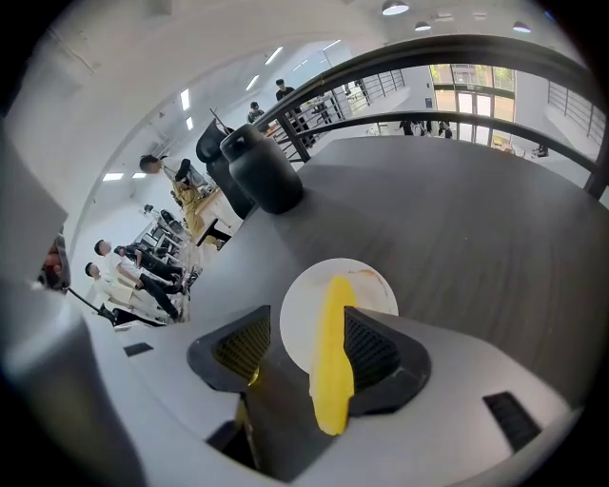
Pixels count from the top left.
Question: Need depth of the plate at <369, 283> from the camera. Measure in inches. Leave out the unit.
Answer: 6.6

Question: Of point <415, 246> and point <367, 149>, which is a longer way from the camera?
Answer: point <367, 149>

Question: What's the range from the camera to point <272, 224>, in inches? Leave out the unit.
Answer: 14.4

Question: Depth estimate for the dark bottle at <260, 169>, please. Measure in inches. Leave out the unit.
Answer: 10.9

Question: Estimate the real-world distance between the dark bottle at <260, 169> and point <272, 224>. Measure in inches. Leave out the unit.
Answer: 5.5

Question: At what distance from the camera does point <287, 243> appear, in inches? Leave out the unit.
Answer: 11.6

